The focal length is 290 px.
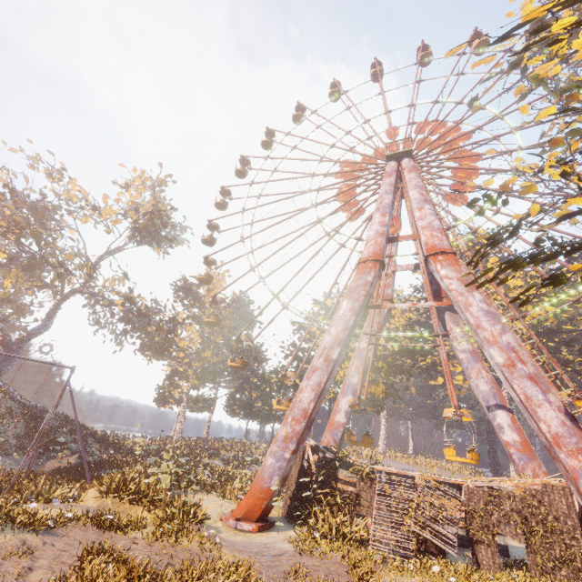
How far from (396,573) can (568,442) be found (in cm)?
821

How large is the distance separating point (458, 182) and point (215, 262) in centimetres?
2443

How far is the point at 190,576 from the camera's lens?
289 inches

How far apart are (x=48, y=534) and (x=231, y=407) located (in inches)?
1709

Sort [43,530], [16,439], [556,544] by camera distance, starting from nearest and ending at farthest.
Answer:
1. [43,530]
2. [556,544]
3. [16,439]

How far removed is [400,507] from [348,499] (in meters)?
2.52

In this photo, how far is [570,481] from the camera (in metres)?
11.2

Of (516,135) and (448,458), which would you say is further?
(516,135)

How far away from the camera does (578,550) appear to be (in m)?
11.5

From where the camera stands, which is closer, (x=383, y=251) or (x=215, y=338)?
(x=383, y=251)

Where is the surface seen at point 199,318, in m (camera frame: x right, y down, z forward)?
(-14.95, 4.54, 47.59)

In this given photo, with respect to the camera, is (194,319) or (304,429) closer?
(304,429)

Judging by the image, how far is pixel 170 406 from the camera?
173 feet

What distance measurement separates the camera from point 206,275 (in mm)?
30078

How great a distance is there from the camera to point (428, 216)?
20141mm

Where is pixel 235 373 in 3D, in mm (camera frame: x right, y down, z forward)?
(-10378, 15272, 54000)

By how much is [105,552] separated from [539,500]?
1654cm

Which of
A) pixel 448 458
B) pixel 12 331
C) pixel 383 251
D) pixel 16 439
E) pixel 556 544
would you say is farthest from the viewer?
pixel 12 331

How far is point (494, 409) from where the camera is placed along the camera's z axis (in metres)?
18.6

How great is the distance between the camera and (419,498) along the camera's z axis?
43.3ft

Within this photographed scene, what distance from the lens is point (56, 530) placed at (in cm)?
936

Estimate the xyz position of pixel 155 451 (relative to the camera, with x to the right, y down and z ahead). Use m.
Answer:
(-15.72, 18.56, 33.66)

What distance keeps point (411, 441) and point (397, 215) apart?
6363 cm
